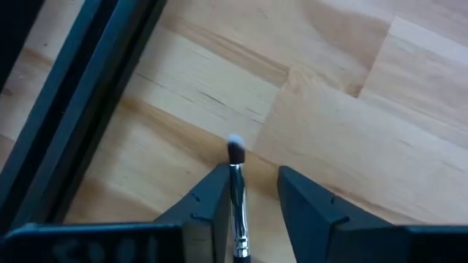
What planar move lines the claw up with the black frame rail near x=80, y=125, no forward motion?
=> Left: 7.4 cm, then up: 2.6 cm
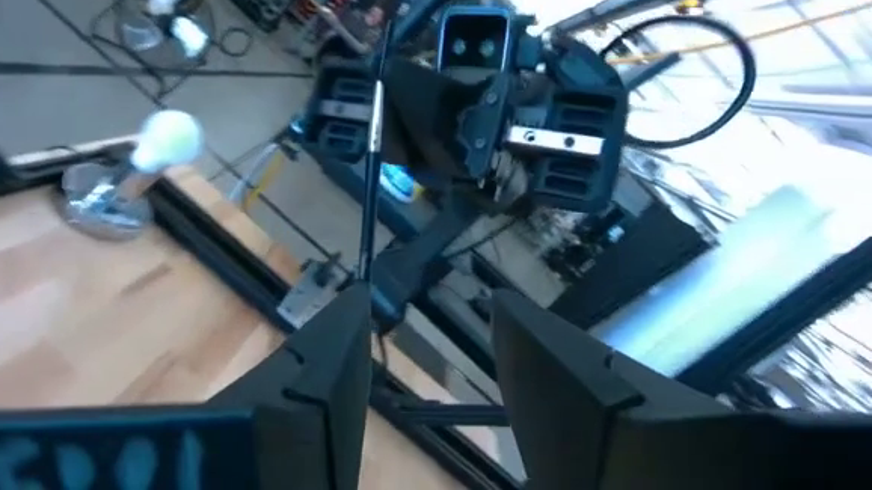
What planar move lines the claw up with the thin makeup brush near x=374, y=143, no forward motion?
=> Left: 2.0 cm, then up: 0.8 cm
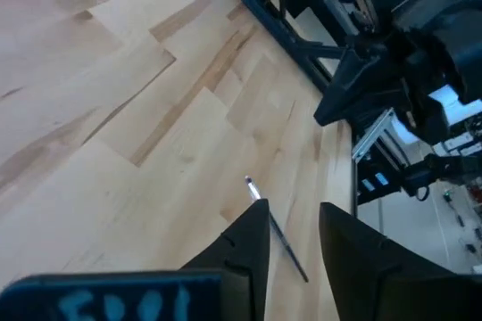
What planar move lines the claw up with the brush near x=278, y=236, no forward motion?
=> Left: 0.3 cm, then down: 14.4 cm
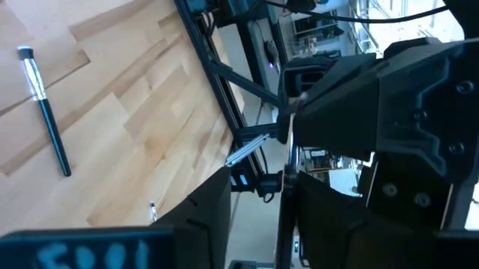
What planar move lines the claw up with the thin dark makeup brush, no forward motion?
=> Right: 1.1 cm, then up: 1.6 cm
